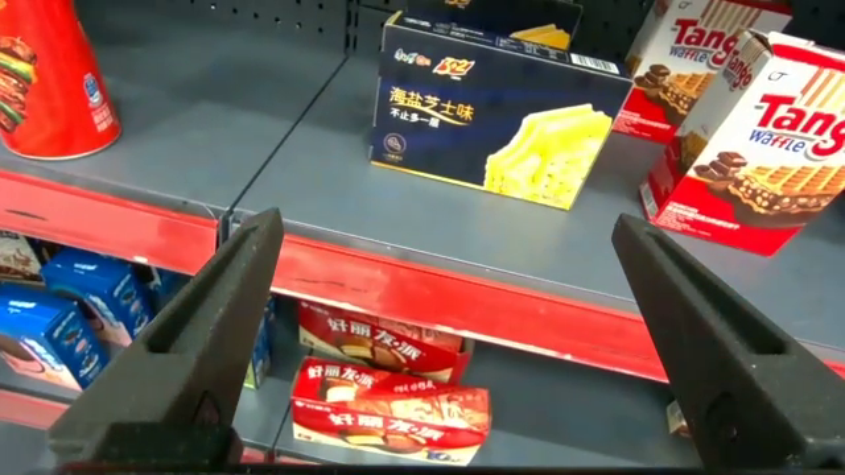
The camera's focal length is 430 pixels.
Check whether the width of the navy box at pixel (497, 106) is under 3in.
nope
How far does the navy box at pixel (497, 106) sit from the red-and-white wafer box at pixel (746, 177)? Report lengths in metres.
approx. 0.19m
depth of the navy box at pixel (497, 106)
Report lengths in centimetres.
approx. 30cm
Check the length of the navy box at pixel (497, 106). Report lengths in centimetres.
approx. 17cm
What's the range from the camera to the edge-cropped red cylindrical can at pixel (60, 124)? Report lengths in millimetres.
approx. 274mm
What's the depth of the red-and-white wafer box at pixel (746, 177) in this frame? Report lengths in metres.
approx. 0.31m
